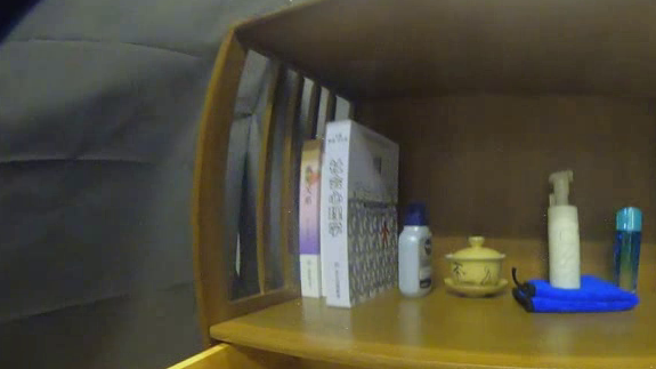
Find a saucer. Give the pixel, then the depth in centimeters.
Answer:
(476,291), 41.8 centimeters

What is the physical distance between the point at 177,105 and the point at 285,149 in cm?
71.2

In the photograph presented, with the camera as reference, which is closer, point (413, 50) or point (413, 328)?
point (413, 328)

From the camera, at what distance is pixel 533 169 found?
52.1 centimetres

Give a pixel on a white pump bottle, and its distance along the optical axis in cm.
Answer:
(563, 232), 41.2 cm

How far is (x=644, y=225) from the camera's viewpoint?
41.4 centimetres

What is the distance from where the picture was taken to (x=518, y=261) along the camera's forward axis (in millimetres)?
504

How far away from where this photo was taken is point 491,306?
1.216 feet

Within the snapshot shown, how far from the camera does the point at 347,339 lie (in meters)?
0.288

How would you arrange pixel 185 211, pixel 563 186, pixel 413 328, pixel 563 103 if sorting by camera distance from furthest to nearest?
pixel 185 211, pixel 563 103, pixel 563 186, pixel 413 328

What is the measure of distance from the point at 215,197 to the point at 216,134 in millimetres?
75

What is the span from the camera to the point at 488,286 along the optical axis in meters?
0.416

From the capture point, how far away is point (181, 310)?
2.880 ft

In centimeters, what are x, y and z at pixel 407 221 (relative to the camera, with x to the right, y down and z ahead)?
(10.3, 5.4, 47.5)

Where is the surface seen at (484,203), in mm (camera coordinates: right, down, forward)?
(241, 29, 549)

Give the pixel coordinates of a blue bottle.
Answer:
(626, 246)

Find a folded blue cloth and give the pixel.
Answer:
(576, 295)

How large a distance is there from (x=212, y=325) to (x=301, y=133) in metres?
0.309

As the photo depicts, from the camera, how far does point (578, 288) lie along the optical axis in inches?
14.93

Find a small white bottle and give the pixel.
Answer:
(415, 251)

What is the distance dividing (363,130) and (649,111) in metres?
0.458

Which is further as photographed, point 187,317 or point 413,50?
point 187,317
